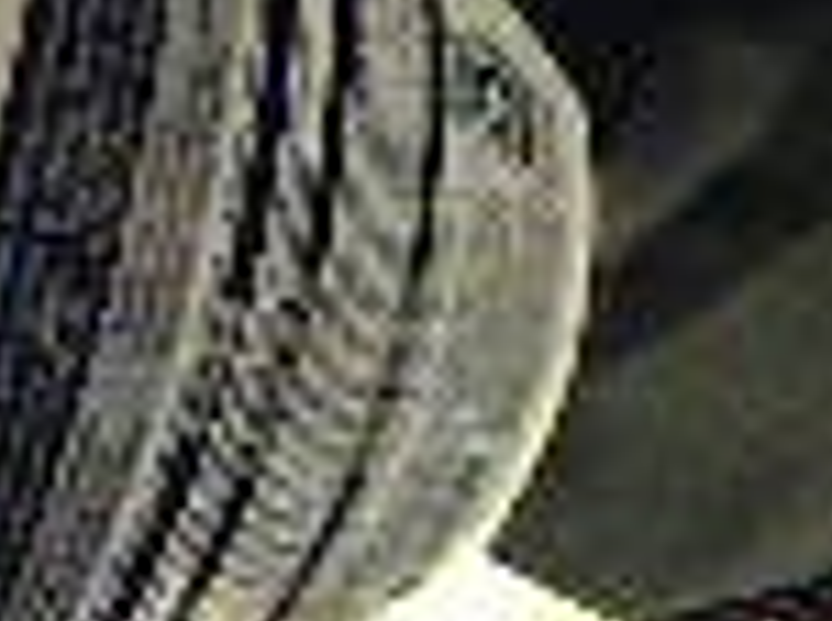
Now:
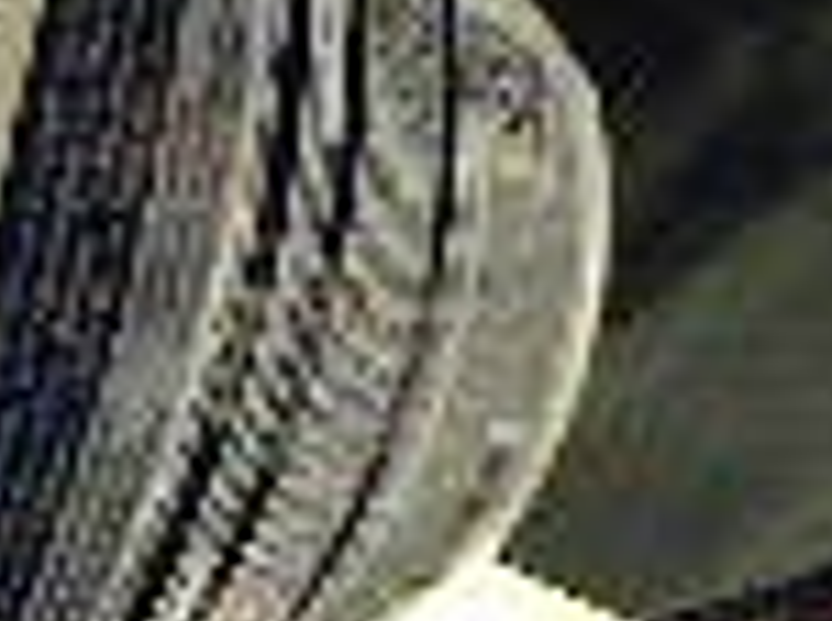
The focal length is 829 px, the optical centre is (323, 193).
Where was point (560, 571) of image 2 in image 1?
[556, 572]
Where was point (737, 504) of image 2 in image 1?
[745, 506]
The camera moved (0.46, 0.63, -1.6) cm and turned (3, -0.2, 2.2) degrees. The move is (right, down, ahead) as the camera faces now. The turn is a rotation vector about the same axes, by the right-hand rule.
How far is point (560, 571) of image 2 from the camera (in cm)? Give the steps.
Same point in image 1: (556, 572)
Lens distortion: too large to triangulate
Estimated depth ~ 28.3 cm
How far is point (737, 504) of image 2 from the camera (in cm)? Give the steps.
Same point in image 1: (745, 506)
Lens distortion: too large to triangulate
Estimated depth ~ 25.4 cm
